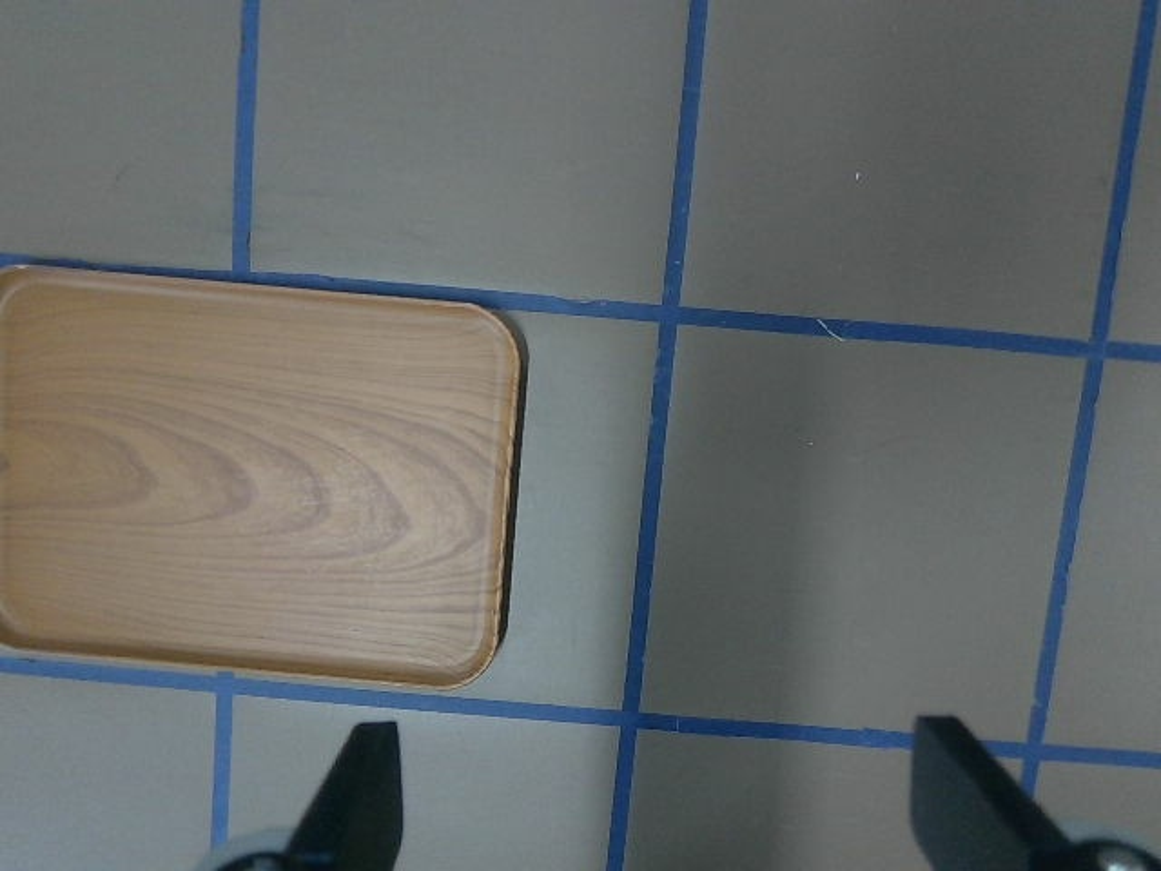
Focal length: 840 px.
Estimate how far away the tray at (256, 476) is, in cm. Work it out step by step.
Actual size ≈ 22.5 cm
Opposite edges: (231, 666), (264, 286)
Size in pixels = √((264 − 231)² + (666 − 286)²) = 381 px
Depth = focal length × actual size ÷ size in pixels = 840 × 22.5 ÷ 381 = 49.6 cm
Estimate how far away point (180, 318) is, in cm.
47.8
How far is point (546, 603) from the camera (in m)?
0.496
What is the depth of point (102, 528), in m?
0.492
